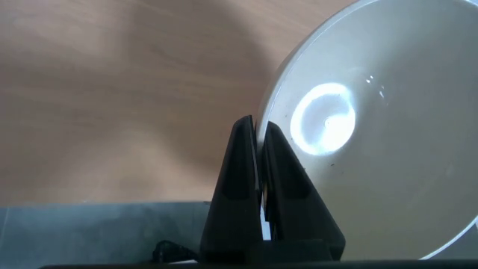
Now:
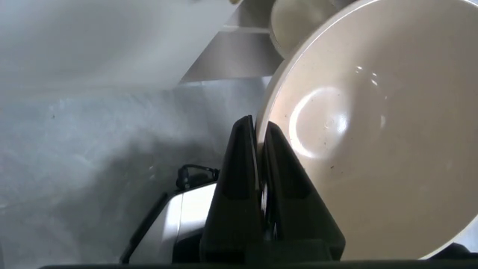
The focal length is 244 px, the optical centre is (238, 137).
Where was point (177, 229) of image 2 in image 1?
out of view
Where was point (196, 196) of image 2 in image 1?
out of view
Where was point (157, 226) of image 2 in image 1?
out of view
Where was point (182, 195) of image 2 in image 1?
out of view
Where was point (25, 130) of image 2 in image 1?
[40, 207]
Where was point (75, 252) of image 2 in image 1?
out of view
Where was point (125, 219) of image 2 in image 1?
out of view
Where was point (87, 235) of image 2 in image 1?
out of view
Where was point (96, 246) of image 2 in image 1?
out of view
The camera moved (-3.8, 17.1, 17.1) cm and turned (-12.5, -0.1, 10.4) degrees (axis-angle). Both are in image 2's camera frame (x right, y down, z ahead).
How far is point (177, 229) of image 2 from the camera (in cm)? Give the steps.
Match in image 1: out of view, so can't triangulate
Depth: about 51.4 cm
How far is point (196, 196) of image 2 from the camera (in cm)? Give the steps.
Match in image 1: out of view, so can't triangulate
Depth: about 52.4 cm
